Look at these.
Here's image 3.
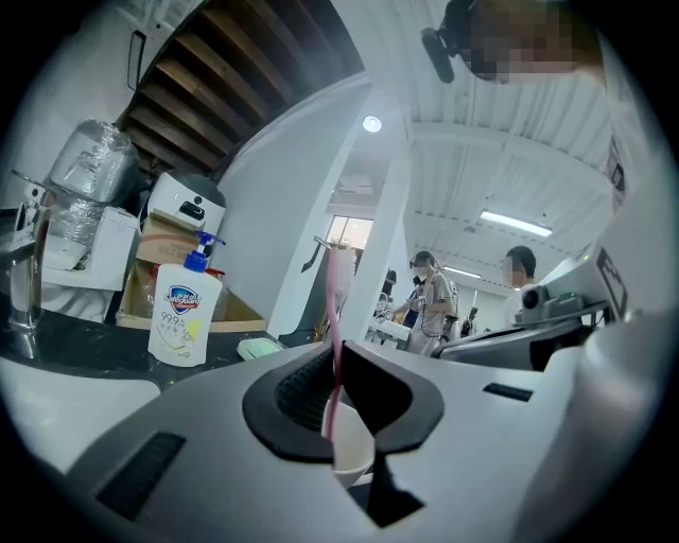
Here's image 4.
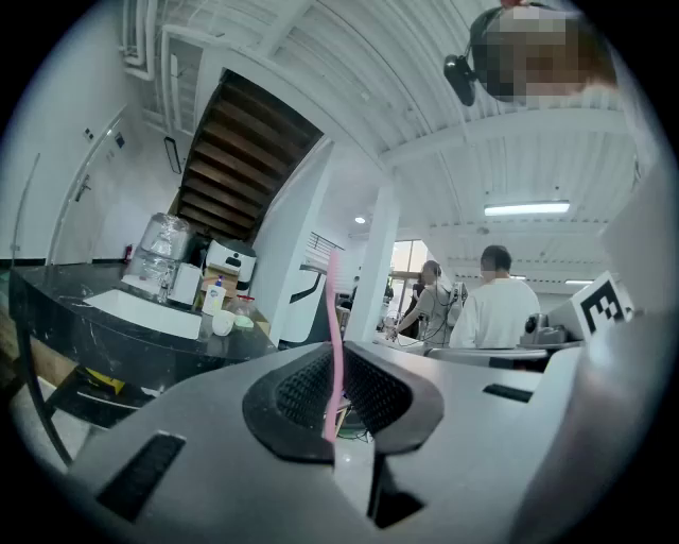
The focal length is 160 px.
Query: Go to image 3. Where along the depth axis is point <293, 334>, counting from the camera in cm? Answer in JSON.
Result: {"estimate_cm": 117}
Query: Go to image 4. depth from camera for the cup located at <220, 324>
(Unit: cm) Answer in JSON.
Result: {"estimate_cm": 48}
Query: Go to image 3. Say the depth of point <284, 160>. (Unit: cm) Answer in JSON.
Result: {"estimate_cm": 100}
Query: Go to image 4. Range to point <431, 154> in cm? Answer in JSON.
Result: {"estimate_cm": 152}
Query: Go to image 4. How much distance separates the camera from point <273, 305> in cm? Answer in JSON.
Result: {"estimate_cm": 120}
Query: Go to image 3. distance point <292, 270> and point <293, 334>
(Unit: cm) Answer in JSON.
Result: {"estimate_cm": 69}
